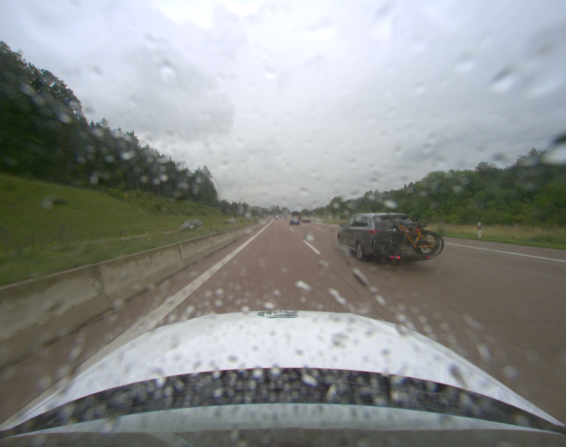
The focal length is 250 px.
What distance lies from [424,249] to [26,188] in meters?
57.7

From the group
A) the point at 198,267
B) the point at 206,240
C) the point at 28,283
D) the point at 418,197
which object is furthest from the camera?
the point at 418,197

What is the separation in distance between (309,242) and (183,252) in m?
8.62

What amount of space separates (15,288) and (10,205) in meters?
43.1

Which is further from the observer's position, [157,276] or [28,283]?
[157,276]

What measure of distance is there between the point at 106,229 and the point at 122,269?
4140 cm

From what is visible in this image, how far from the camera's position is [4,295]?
2.74 m

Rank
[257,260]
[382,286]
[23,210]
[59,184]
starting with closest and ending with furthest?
[382,286]
[257,260]
[23,210]
[59,184]

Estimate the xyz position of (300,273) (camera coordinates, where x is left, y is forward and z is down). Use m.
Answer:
(-0.44, 6.80, 1.34)

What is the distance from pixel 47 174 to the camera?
51.6 m

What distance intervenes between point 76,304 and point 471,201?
150 feet

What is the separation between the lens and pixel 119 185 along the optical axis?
7688cm

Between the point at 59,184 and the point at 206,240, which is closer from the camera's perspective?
the point at 206,240

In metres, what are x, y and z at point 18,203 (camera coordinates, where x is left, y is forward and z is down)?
(36.42, 32.96, -2.71)

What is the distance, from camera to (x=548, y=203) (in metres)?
25.6

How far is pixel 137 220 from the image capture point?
172 feet

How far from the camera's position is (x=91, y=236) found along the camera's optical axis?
33398 millimetres

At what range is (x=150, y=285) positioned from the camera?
5.49m

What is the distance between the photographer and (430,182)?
50043mm

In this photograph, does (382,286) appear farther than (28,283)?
Yes

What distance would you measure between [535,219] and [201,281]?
109 feet

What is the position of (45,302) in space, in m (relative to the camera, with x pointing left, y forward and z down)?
(3.11, 3.19, 1.02)

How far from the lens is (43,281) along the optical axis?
3.22 m
